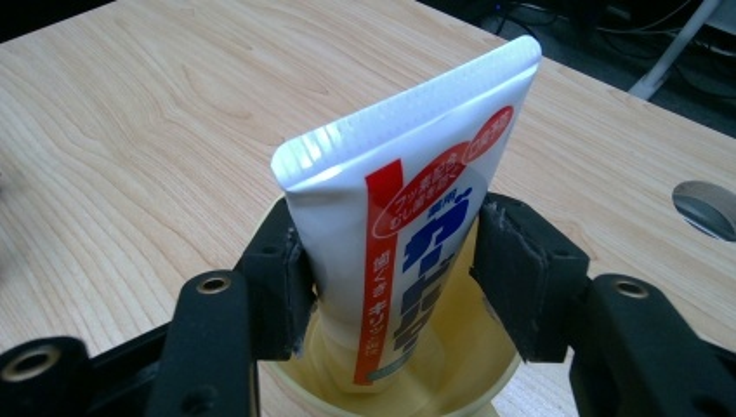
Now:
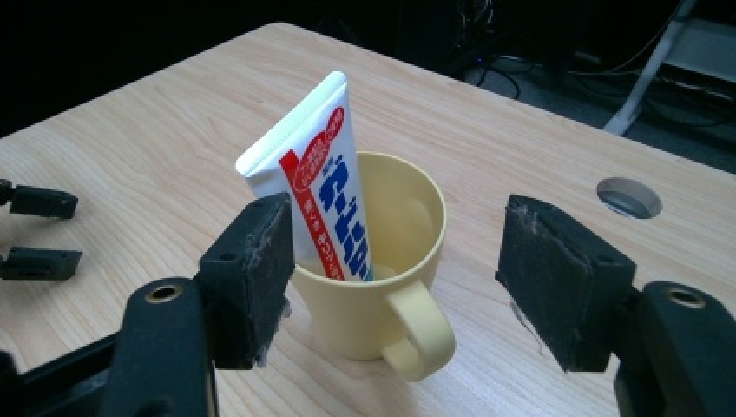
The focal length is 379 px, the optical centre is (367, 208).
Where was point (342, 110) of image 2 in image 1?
moved
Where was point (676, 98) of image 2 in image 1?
[707, 64]
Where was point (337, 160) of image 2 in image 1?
moved
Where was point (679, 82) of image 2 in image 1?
[713, 47]
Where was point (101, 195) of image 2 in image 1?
[37, 165]
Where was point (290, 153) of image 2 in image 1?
moved
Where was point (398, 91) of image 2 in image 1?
[422, 45]
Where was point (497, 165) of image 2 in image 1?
[546, 155]
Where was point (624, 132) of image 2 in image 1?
[646, 100]
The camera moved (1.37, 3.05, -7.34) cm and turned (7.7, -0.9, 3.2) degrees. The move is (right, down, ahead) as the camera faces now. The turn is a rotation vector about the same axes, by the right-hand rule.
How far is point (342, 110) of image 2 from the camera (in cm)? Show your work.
In image 1: it moved, so can't triangulate
Depth by eye ≈ 14.9 cm
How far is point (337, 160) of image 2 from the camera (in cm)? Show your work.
In image 1: it moved, so can't triangulate
Depth by eye ≈ 15.3 cm
